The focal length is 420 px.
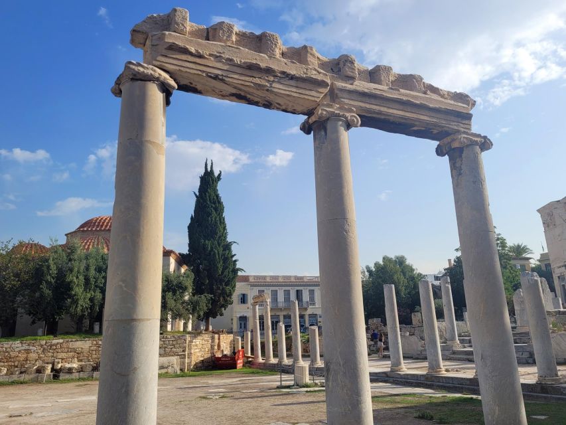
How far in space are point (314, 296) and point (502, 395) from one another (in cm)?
5176

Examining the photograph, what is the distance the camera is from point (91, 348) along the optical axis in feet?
70.3

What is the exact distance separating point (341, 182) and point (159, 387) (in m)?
13.0

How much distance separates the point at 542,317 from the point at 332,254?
7910mm

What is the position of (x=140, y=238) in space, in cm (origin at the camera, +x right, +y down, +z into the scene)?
(-175, 32, 516)

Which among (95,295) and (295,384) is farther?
(95,295)

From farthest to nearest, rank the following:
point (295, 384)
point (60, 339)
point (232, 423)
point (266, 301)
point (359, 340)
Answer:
1. point (266, 301)
2. point (60, 339)
3. point (295, 384)
4. point (232, 423)
5. point (359, 340)

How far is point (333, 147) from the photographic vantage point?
6.91 meters

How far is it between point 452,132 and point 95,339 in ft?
66.9

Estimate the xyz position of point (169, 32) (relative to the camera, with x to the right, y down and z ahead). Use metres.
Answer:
(-1.69, -2.69, 6.27)

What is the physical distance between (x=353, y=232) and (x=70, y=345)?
19.8m

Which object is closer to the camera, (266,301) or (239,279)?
(266,301)

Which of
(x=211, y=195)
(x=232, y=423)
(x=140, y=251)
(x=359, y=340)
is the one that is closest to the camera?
(x=140, y=251)

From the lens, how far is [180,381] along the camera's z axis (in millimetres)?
18469

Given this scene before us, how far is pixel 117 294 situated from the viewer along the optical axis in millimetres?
4945

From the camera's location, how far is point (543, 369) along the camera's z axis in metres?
10.4

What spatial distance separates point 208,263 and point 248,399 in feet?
70.9

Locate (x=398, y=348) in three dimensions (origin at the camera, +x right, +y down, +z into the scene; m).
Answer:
(4.28, 5.05, 15.57)

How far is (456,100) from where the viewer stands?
8633 millimetres

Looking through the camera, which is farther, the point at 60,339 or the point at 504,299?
the point at 60,339

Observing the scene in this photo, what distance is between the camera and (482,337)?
278 inches

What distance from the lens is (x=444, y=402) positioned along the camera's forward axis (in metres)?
9.96

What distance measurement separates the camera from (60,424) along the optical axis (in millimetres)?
8758
